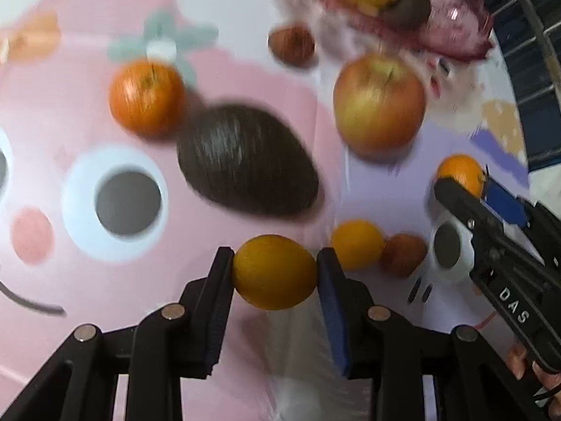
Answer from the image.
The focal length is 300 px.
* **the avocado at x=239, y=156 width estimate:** 1.9 inches
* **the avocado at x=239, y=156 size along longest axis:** 2.8 inches
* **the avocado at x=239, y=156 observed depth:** 5.1 inches
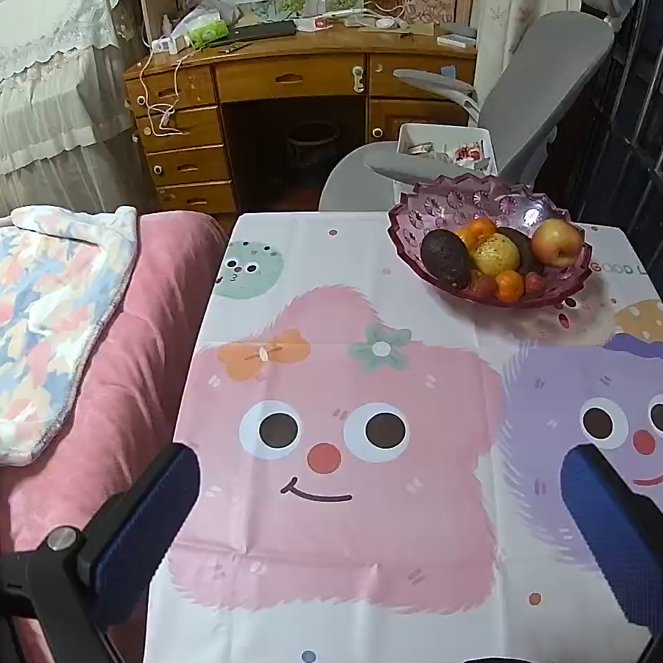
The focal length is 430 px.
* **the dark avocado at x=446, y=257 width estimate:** 2.1 inches
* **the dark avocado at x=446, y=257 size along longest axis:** 3.0 inches
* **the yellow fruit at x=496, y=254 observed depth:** 20.2 inches
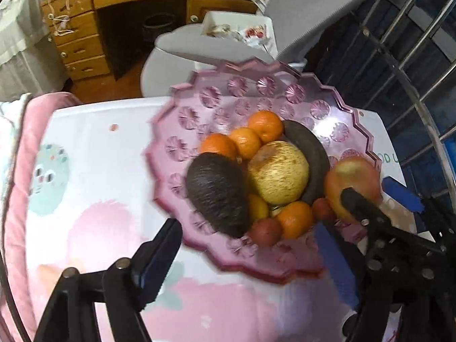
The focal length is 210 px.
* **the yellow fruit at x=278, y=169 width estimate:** 2.4 inches
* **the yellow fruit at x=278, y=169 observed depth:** 7.8 inches
